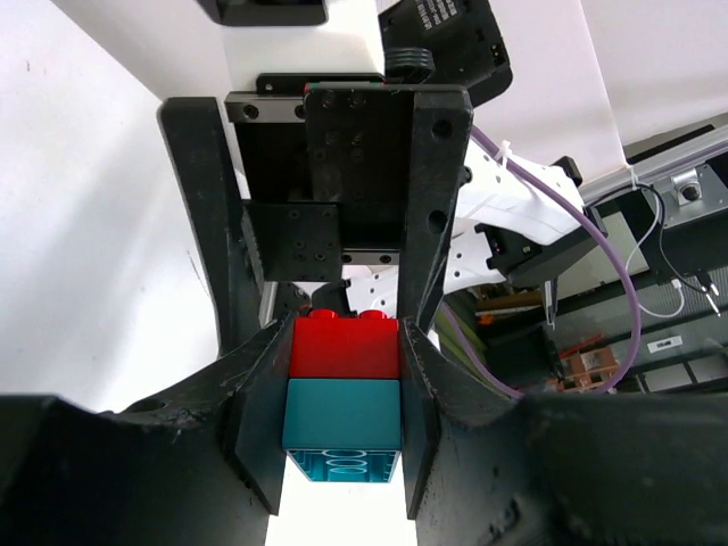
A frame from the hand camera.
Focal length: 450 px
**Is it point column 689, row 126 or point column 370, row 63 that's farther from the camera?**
Point column 689, row 126

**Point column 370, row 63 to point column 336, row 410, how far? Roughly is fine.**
13 cm

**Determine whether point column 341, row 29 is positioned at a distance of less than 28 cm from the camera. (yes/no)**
Yes

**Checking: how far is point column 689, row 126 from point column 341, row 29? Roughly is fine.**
82 cm

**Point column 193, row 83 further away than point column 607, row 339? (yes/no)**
No

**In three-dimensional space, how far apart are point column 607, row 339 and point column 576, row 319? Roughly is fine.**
32 cm

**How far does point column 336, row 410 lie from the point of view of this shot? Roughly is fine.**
12 cm

